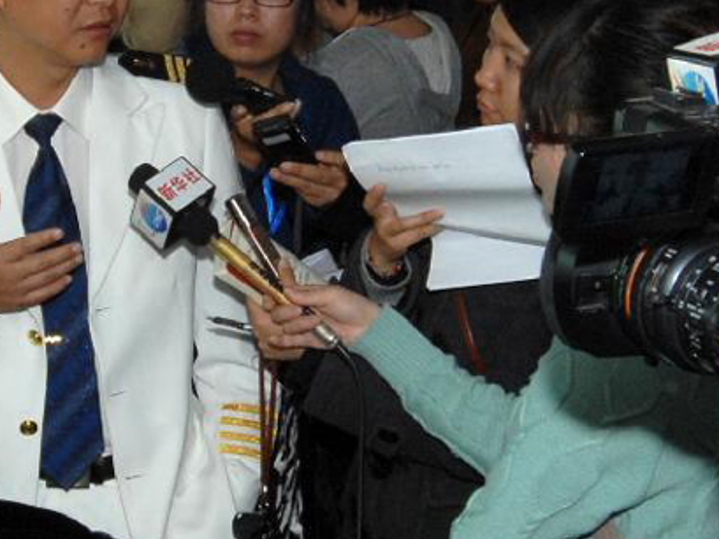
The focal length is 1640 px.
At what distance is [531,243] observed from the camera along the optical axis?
206cm

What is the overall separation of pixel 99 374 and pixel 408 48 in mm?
1258

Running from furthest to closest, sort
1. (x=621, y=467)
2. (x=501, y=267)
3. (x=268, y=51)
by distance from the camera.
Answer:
(x=268, y=51) > (x=501, y=267) > (x=621, y=467)

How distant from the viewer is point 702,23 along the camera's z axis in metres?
1.71

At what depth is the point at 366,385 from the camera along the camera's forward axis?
6.92 ft

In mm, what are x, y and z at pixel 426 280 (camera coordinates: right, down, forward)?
(90, 14, 2233)

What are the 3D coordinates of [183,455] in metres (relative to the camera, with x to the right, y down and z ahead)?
(-0.24, 0.26, 2.25)

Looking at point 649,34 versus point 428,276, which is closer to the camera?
point 649,34

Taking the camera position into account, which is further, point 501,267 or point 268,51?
point 268,51

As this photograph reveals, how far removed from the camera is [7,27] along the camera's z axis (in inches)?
90.2

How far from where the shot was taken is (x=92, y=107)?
231 cm

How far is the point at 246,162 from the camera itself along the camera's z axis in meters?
2.82

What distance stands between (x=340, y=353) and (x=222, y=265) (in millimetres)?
307

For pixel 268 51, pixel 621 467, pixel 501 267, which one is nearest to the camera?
pixel 621 467

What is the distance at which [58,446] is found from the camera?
2177mm

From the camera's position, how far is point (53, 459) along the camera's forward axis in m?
2.18

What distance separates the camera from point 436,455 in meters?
2.06

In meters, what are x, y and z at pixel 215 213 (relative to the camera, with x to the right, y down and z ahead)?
(-0.21, -0.08, 2.33)

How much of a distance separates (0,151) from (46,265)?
25 centimetres

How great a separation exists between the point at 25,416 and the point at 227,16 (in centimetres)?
112

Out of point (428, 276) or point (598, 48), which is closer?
point (598, 48)

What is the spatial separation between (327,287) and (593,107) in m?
0.48

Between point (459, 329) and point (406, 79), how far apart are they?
3.79 ft
